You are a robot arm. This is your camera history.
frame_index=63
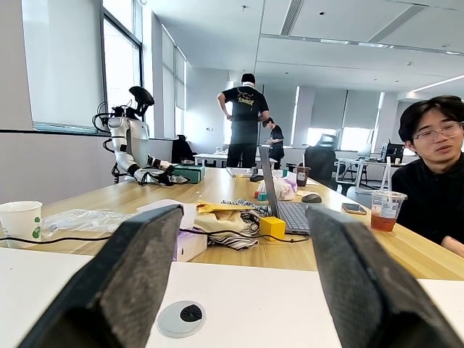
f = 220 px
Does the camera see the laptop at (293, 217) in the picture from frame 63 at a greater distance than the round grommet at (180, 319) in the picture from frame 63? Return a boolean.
True
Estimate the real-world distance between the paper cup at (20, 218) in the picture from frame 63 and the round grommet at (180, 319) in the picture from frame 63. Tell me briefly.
41.9 cm
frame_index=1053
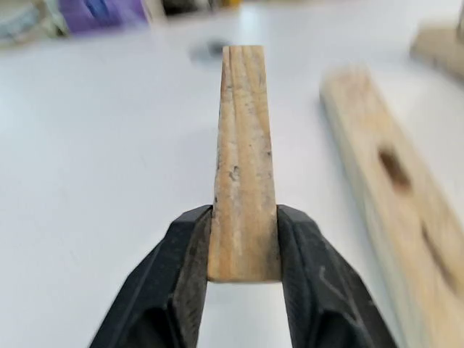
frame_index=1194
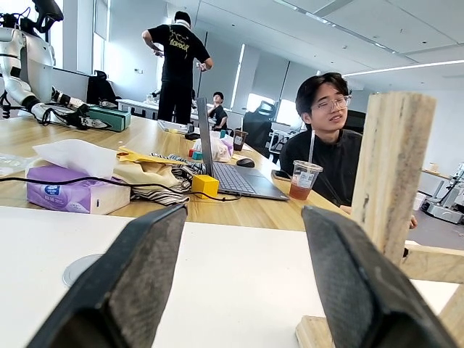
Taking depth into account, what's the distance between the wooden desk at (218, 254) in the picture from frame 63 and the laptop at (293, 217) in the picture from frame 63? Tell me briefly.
It's about 32.2 cm.
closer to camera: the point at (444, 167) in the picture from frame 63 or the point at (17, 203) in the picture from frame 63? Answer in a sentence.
The point at (17, 203) in the picture from frame 63 is the nearer one.
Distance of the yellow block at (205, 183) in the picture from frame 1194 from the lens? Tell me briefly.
50.3 cm or so.
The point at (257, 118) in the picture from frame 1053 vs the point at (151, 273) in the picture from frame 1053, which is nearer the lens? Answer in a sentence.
The point at (151, 273) in the picture from frame 1053 sits closer.
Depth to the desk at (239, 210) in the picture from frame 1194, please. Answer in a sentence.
The camera is 49.2 cm from the desk at (239, 210) in the picture from frame 1194.
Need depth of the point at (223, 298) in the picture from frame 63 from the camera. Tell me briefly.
About 32.4 cm from the camera.
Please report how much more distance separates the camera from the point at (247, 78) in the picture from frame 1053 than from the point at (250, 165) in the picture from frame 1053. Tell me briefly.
About 3.1 cm further away.
